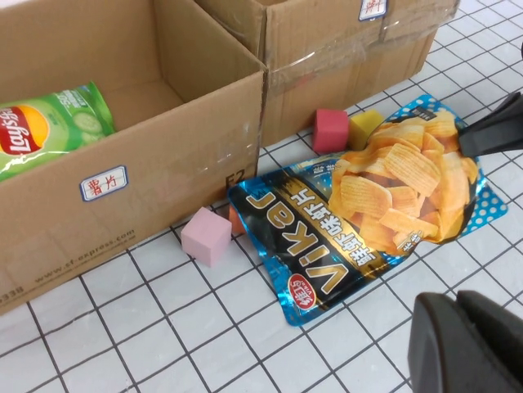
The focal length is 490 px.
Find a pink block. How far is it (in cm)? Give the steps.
Location: (206, 237)
Edges: (193, 256), (218, 216)
Size in pixels = √((218 − 193)² + (256 − 216)²) = 47 px
Actual size ≈ 4.6 cm
Depth = focal length × actual size ÷ size in pixels = 490 × 4.6 ÷ 47 = 48.0 cm
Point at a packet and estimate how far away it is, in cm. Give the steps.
Location: (331, 220)
Edges: (262, 258), (464, 157)
Size in pixels = √((464 − 262)² + (258 − 157)²) = 226 px
Actual size ≈ 21.1 cm
Depth = focal length × actual size ÷ size in pixels = 490 × 21.1 ÷ 226 = 45.7 cm
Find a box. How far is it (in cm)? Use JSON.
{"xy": [181, 85], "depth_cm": 59.8}
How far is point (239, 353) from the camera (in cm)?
43.1
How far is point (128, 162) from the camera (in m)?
0.396
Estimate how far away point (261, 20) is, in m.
0.434
